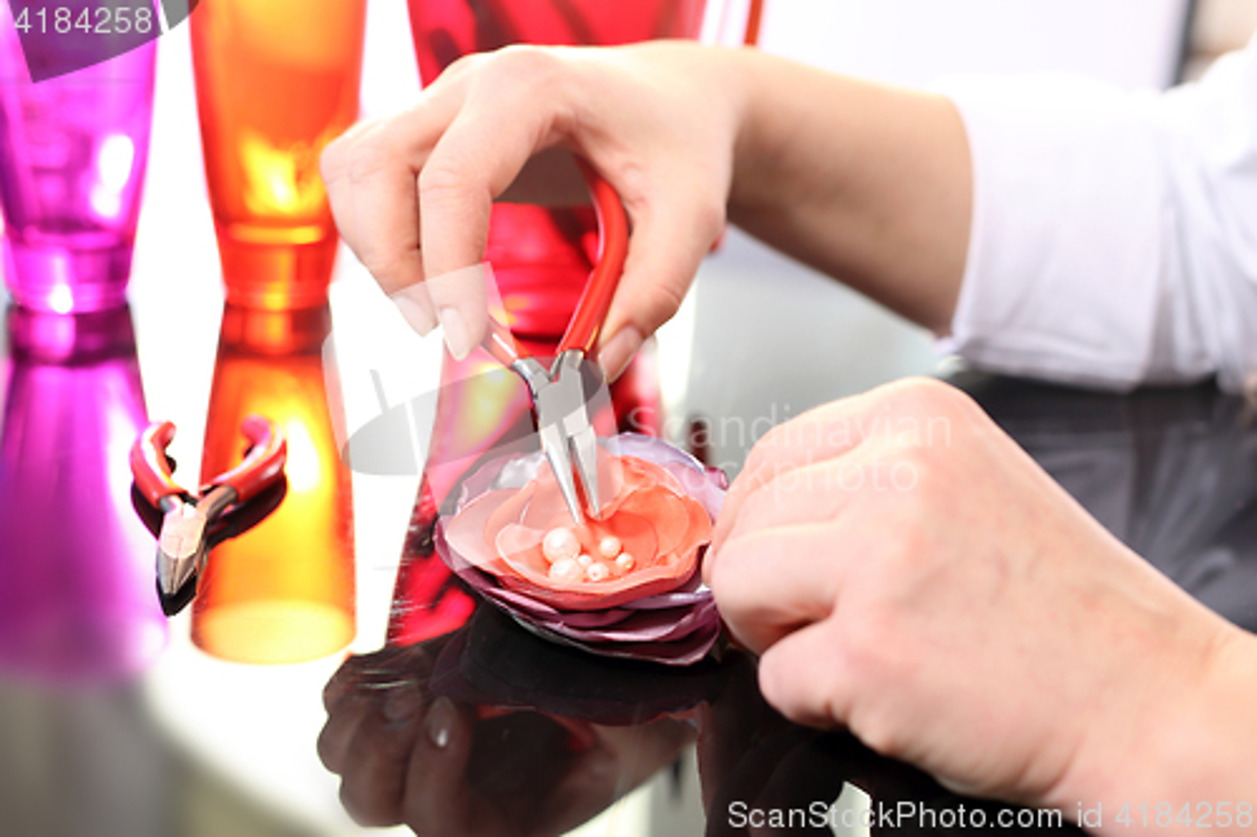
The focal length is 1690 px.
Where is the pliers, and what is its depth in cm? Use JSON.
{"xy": [569, 365], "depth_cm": 55.9}
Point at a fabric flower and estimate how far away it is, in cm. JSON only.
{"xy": [594, 556], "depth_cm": 50.8}
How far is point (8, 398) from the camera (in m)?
0.652
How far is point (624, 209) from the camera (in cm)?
64.1
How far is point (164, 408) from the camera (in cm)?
65.4
